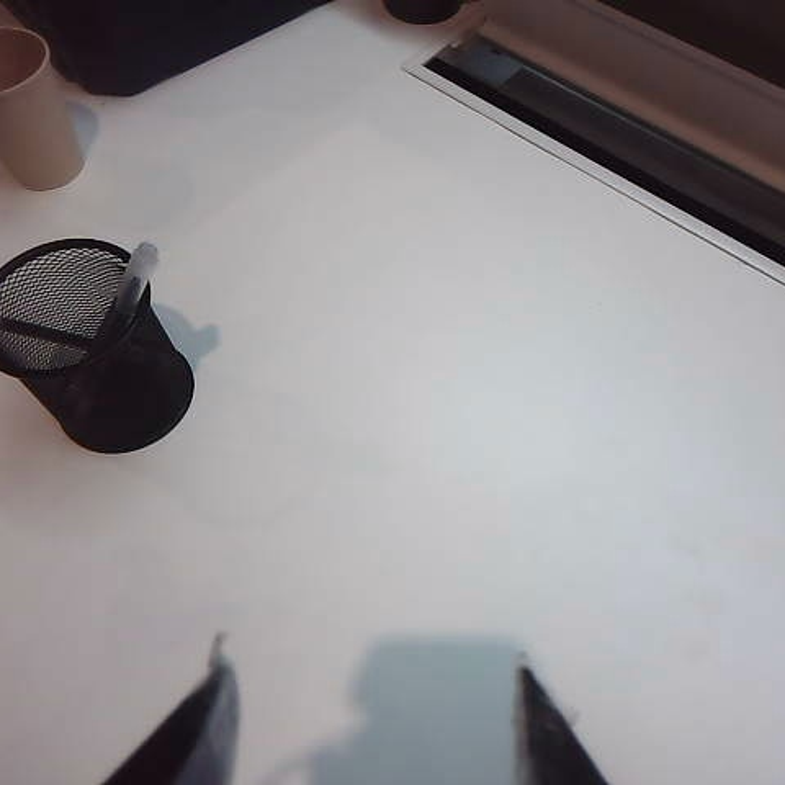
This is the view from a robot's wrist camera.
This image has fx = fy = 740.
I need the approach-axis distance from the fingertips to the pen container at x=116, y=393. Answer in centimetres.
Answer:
28.0 centimetres
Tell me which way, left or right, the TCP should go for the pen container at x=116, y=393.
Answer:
left
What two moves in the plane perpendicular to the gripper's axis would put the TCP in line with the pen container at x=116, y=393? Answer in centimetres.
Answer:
17.4 centimetres to the left, then 13.2 centimetres down
